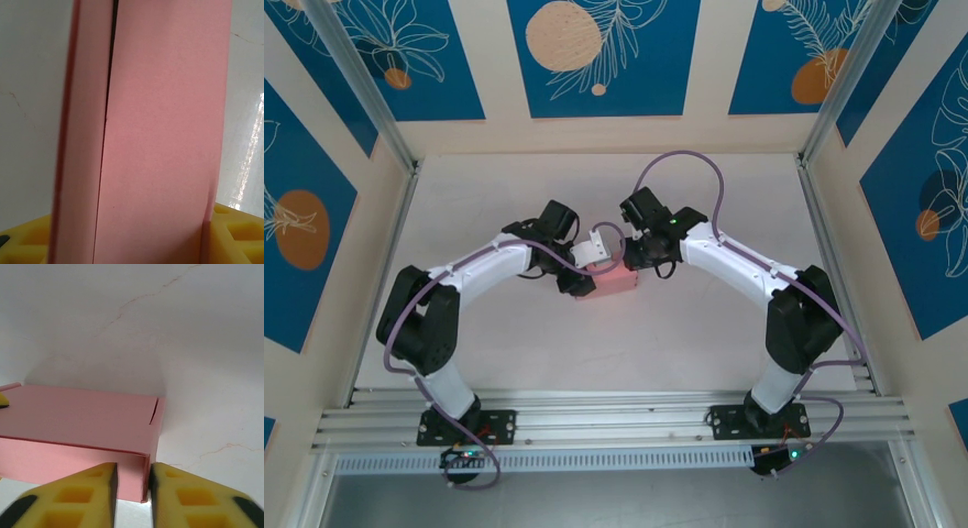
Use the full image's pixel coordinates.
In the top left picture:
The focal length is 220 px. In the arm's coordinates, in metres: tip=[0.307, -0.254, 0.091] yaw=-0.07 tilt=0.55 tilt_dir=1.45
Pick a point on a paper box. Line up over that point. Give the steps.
Paper box: pixel (154, 143)
Spot straight below the gripper: (146, 212)
Error right in the picture ≈ 0.002 m
Error up in the picture ≈ 0.028 m
Picture right, in the arm's axes = (cos(yaw), sin(yaw)) = (cos(-0.07), sin(-0.07)) = (0.998, -0.070)
Picture up, in the arm's axes = (-sin(yaw), cos(yaw)) = (0.070, 0.998)
Move = error right · picture right + error up · picture up = 0.002 · (0.998, -0.070) + 0.028 · (0.070, 0.998) = (0.004, 0.028) m
New position = tip + move = (0.307, -0.254) + (0.004, 0.028) = (0.311, -0.226) m
Length of the move = √(0.004² + 0.028²) = 0.028 m
Lined up already (within 0.02 m)? 0.028 ≥ 0.02, so no
